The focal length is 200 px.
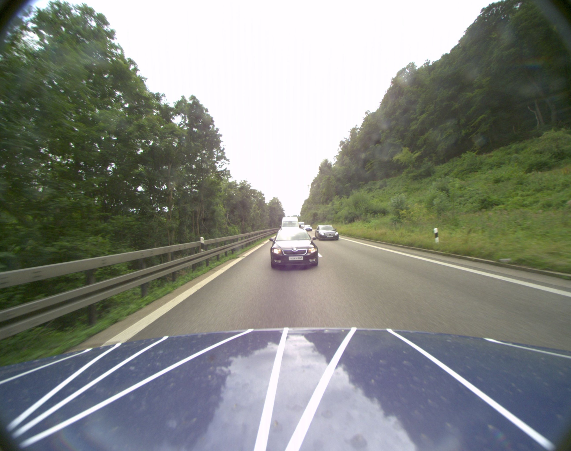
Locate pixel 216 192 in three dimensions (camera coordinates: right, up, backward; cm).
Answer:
(-743, 373, -2129)

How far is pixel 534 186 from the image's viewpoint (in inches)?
814

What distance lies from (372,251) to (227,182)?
31989mm

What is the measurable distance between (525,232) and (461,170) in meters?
51.2

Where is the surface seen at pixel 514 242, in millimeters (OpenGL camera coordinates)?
(8557, -541, -7531)

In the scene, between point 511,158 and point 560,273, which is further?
point 511,158

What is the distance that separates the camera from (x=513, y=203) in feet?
67.2

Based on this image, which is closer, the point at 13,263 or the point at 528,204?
the point at 13,263

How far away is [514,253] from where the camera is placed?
6478mm

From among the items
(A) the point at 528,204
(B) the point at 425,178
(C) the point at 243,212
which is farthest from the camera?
(B) the point at 425,178

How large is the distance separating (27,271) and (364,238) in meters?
19.8

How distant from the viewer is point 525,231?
8.60m

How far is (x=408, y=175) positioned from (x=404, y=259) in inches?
2434

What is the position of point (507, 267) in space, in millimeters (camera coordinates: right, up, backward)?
(6740, -1226, -6126)

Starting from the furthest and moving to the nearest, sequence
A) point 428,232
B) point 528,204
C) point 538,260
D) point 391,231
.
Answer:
point 528,204, point 391,231, point 428,232, point 538,260

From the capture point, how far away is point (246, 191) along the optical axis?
116ft

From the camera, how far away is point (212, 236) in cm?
2116

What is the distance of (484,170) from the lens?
140 feet

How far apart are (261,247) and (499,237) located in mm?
13588

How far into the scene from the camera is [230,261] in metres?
10.5

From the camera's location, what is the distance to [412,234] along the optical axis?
1385cm

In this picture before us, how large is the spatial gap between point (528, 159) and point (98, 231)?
167 ft

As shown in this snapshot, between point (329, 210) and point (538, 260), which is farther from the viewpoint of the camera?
point (329, 210)
